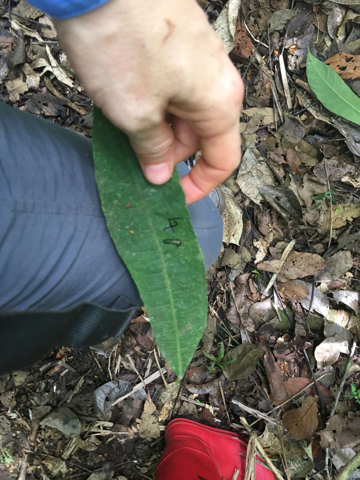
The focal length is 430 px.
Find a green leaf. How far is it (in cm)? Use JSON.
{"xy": [154, 244], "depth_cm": 27.4}
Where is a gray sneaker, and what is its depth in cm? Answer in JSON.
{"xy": [213, 193], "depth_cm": 42.7}
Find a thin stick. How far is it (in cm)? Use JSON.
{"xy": [331, 207], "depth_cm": 47.8}
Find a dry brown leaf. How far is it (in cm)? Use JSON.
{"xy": [295, 266], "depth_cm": 47.1}
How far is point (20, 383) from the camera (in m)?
0.429
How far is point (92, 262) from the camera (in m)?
0.307
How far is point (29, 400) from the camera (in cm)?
42.9
